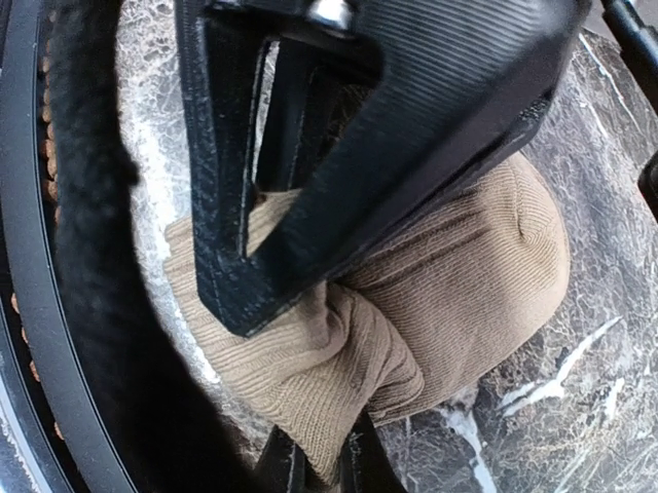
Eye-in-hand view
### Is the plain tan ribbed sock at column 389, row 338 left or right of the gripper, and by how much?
Right: 0.7 in

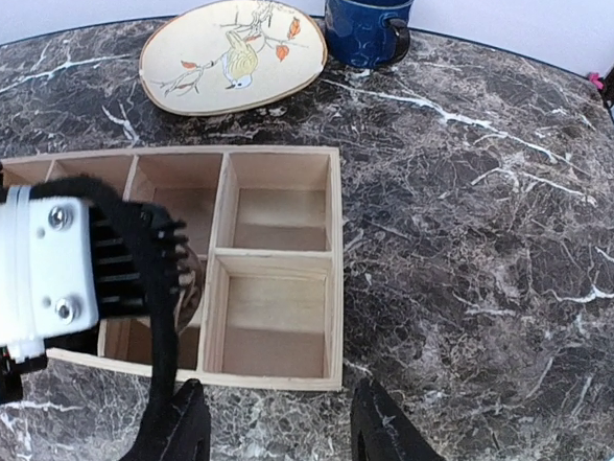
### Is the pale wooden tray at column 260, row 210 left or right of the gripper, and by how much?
Left: 0.6 in

